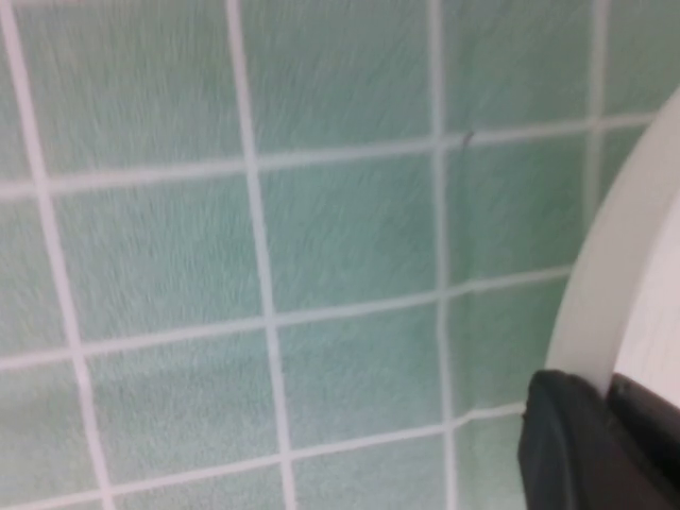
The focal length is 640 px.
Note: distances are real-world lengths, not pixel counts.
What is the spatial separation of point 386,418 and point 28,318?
4.50 inches

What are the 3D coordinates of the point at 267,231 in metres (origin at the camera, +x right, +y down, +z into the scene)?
(-0.020, -0.009, 0.194)

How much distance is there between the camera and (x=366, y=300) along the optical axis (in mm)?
205

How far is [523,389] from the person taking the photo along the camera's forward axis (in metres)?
0.224

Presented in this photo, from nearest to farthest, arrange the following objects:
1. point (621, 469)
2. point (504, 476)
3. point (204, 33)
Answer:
1. point (621, 469)
2. point (204, 33)
3. point (504, 476)

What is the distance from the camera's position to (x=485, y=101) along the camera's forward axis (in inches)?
7.91

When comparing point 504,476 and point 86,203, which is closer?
point 86,203

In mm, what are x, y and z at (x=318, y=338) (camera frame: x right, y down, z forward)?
(-5, 24, 204)

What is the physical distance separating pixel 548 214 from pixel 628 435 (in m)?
0.130

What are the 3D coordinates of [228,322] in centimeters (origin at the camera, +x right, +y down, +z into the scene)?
(-3.2, 1.8, 19.7)

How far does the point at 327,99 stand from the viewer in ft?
0.623

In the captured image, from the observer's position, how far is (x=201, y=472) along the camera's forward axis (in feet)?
0.673

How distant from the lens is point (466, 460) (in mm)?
221

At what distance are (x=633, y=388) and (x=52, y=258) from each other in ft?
0.497

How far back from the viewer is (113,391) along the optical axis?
0.194 meters

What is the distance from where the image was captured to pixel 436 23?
19.2 cm

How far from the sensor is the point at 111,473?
20.0 cm

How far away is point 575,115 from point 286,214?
0.098 meters

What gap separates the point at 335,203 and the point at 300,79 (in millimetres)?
38

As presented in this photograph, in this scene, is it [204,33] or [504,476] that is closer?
[204,33]

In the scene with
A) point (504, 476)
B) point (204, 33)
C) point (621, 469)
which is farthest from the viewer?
point (504, 476)

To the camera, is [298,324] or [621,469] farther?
[298,324]

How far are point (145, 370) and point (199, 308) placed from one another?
0.081 ft
